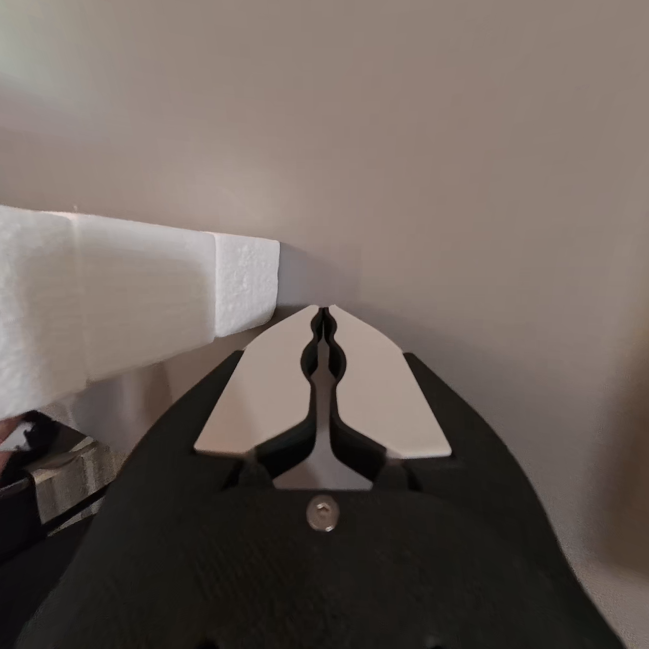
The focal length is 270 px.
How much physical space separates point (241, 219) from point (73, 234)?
106 millimetres

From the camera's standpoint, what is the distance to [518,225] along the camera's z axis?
0.114 meters

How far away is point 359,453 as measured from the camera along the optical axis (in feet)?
0.231

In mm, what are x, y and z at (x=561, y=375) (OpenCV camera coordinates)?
(101, 22, 116)

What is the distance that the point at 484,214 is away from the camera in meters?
0.118

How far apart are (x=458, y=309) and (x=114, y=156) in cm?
26.0

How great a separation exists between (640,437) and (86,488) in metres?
1.738

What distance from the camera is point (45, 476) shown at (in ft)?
3.351

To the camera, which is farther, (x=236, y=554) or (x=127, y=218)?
(x=127, y=218)

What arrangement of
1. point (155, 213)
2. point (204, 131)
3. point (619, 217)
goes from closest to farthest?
point (619, 217) → point (204, 131) → point (155, 213)

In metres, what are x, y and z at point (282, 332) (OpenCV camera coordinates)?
(-0.017, 0.003, 0.107)

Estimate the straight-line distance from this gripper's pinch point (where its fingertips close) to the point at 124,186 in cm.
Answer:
18.7

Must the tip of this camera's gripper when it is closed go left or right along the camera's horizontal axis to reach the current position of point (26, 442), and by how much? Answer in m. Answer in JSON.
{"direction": "left", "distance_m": 0.269}

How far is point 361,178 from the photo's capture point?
136 mm

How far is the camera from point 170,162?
18.2cm

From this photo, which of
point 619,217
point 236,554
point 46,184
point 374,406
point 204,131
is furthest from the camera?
point 46,184

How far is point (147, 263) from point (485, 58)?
0.496ft

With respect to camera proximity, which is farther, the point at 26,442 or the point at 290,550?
the point at 26,442

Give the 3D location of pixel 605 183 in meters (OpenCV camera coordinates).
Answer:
(0.104, -0.052, 0.101)

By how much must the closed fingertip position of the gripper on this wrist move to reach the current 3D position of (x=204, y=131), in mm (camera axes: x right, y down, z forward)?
(-73, -112, 22)

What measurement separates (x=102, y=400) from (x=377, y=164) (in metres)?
0.317

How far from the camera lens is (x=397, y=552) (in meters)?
0.046

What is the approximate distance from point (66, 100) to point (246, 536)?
0.329 m

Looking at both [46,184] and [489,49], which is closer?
[489,49]

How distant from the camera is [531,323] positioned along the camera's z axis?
0.118 meters

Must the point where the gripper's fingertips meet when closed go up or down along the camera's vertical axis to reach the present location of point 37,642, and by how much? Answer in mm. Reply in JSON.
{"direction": "down", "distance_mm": 53}

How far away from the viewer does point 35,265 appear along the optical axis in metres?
0.066
